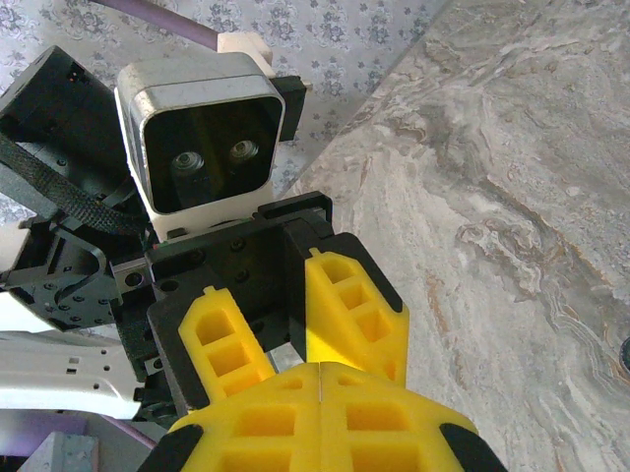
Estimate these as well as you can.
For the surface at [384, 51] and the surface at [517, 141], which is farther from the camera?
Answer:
The surface at [384, 51] is more distant.
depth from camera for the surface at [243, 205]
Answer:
It's 5.7 in away.
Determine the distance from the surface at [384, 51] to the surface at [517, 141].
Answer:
Approximately 13.3 in.
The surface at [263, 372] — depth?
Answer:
Approximately 3.8 in.
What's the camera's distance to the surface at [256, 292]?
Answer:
Roughly 5.9 in from the viewpoint.
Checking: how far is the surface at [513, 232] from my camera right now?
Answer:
It's roughly 14.5 in from the lens.
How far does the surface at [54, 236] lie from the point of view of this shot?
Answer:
Its depth is about 7.0 in.
